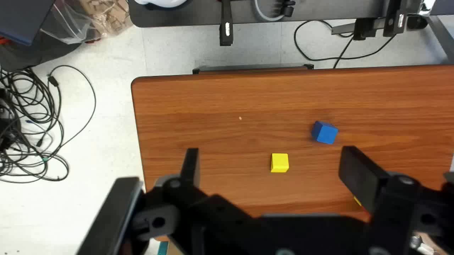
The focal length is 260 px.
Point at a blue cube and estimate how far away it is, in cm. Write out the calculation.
Position in the image: (325, 131)
Edge pixels: (321, 142), (327, 123)
Apparent size = √((327 − 321)² + (142 − 123)²) = 20 px
True size ≈ 3.5 cm
Depth = focal length × true size ÷ apparent size = 260 × 3.5 ÷ 20 = 45.5 cm
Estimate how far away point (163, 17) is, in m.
0.46
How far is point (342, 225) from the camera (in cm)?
9.2
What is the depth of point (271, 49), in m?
1.17
